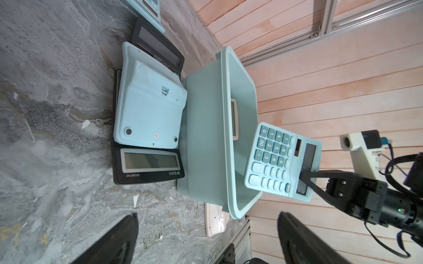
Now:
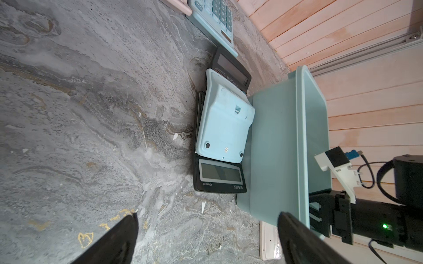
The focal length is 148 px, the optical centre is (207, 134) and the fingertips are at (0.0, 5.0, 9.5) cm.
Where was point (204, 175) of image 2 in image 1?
[128, 166]
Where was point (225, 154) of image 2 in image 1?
[155, 140]
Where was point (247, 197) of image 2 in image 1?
[185, 182]
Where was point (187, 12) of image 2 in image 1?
out of view
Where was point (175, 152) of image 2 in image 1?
[87, 144]
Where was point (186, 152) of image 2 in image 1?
[106, 142]
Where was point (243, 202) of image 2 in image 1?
[183, 187]
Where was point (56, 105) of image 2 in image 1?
out of view
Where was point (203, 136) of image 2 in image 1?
[121, 121]
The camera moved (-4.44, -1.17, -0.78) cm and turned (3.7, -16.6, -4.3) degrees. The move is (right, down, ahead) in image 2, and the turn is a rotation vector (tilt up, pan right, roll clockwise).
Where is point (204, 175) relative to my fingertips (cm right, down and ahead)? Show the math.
Same point in image 1: (128, 166)
Lens distortion: small
With the camera's turn undone = (128, 166) rotated by (-3.7, 16.6, 4.3) degrees = (174, 168)
Parallax in x = 174 - 204 = -30 px
Pixels from centre = 174 - 207 = -33 px
Depth = (focal length × move right - pixels from centre × move ahead) / parallax = (148 × (-4.44) - (-33) × (-0.78)) / (-30) = (-657.12 - 25.74) / (-30) = -682.86 / (-30) = 22.8 cm
Right of the camera ≈ -0.5 cm
Down from the camera ≈ 5.9 cm
From the fingertips = (right, down, depth) - fingertips = (-0.5, 5.9, 22.8) - (0.0, 5.0, 9.5) = (-0.5, 0.9, 13.3) cm
Is that point where the fingertips would close? no
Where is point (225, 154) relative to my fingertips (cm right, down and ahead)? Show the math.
Same point in image 1: (155, 140)
Lens distortion: small
With the camera's turn undone = (155, 140) rotated by (-3.7, 16.6, 4.3) degrees = (199, 147)
Parallax in x = 199 - 225 = -26 px
Pixels from centre = 199 - 207 = -8 px
Depth = (focal length × move right - pixels from centre × move ahead) / parallax = (148 × (-4.44) - (-8) × (-0.78)) / (-26) = (-657.12 - 6.24) / (-26) = -663.36 / (-26) = 25.5 cm
Right of the camera ≈ 3.0 cm
Down from the camera ≈ 3.1 cm
From the fingertips = (right, down, depth) - fingertips = (3.0, 3.1, 25.5) - (0.0, 5.0, 9.5) = (3.0, -1.9, 16.0) cm
Is that point where the fingertips would close? no
